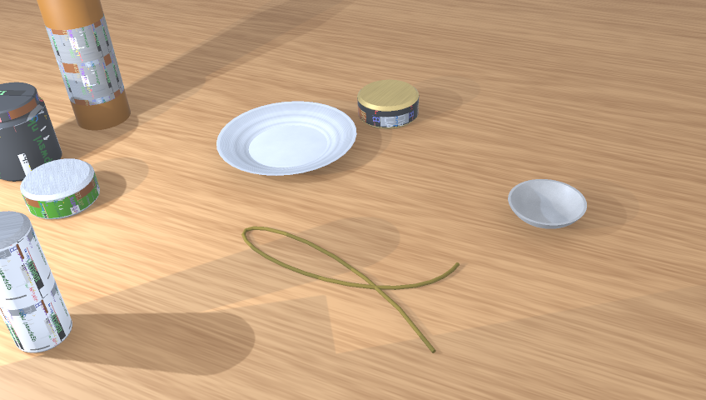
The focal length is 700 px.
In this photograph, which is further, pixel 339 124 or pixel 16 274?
pixel 339 124

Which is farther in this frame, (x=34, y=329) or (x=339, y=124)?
(x=339, y=124)

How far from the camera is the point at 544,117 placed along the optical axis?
95.4 centimetres

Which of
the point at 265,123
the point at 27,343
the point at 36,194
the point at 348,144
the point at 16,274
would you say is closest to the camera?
the point at 16,274

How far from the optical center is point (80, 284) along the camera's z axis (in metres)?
0.731

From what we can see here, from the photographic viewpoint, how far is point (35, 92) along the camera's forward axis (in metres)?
0.871

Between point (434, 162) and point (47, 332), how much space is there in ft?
1.581

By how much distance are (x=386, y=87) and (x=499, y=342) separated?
0.446 m

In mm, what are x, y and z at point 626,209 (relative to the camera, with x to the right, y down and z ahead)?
(308, 11, 785)

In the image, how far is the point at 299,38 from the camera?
1.204 metres

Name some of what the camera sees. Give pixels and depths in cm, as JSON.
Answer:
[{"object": "can", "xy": [29, 288], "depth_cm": 61.2}, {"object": "bowl", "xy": [547, 203], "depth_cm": 79.4}, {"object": "plate", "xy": [286, 138], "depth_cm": 93.5}]

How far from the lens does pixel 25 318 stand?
62.6 cm

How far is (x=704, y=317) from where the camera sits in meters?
0.651

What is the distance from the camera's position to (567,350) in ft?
2.060

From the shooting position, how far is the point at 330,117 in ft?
3.131

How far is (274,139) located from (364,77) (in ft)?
0.711

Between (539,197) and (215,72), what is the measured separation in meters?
0.572

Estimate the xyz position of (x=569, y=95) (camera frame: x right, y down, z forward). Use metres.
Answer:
(0.310, -0.150, 0.999)
